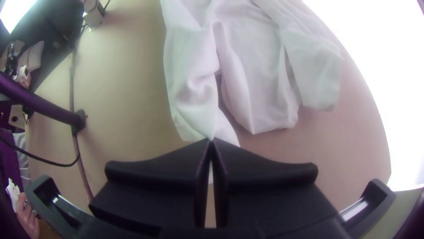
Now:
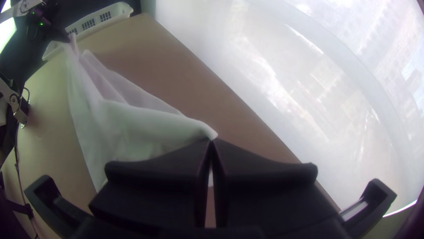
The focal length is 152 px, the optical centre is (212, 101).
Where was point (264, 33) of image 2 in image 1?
out of view
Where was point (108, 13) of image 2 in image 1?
out of view
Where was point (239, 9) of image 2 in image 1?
out of view
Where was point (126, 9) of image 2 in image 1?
out of view
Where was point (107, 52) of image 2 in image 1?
out of view
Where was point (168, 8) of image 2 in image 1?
out of view
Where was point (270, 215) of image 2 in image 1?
on the gripper
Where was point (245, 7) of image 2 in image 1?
out of view
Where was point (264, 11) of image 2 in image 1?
out of view
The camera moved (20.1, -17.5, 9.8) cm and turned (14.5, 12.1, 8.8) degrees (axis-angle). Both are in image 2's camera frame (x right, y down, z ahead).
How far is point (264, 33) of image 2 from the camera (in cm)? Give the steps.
Match in image 1: out of view, so can't triangulate
Estimated depth ≈ 46.5 cm
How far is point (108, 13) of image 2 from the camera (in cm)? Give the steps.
Match in image 1: out of view, so can't triangulate
Estimated depth ≈ 71.8 cm
